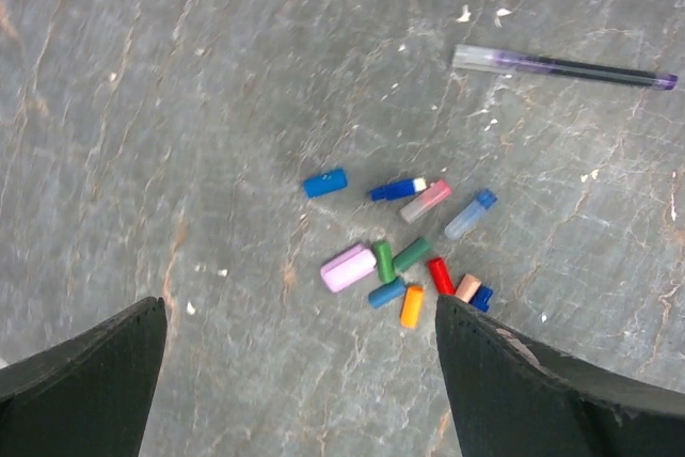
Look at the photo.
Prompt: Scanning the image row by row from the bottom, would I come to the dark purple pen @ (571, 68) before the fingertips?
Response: no

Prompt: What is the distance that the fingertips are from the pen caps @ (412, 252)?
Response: 21.7 centimetres

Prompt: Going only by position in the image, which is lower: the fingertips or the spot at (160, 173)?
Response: the fingertips

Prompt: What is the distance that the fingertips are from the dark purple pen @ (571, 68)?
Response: 27.8 centimetres

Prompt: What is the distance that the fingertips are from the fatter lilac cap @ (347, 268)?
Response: 20.7 centimetres

